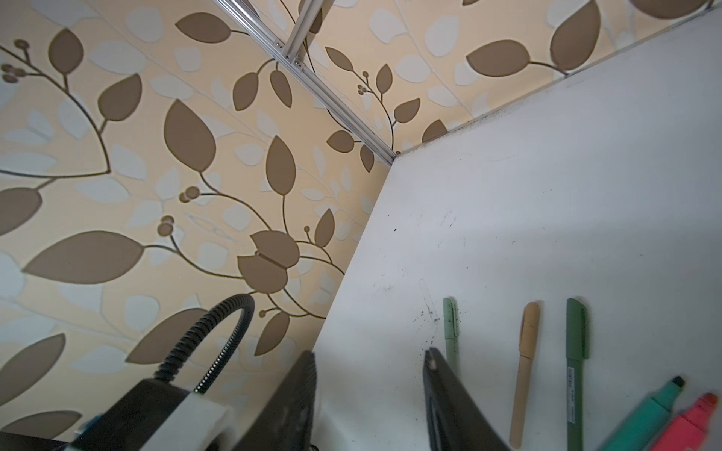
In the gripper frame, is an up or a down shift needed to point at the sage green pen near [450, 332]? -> down
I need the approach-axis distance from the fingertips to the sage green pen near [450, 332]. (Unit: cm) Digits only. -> 19.5
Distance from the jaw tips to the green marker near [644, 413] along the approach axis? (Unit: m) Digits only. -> 0.055
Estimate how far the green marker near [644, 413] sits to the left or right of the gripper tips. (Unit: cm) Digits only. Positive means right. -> +21.9
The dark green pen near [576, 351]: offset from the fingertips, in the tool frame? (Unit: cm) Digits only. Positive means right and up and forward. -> [+20.4, -13.0, +10.7]
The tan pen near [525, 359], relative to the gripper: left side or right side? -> right
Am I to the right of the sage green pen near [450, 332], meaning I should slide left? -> Nope
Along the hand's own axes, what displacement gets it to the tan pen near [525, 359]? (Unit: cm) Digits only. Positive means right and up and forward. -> [+17.4, -16.4, +12.5]
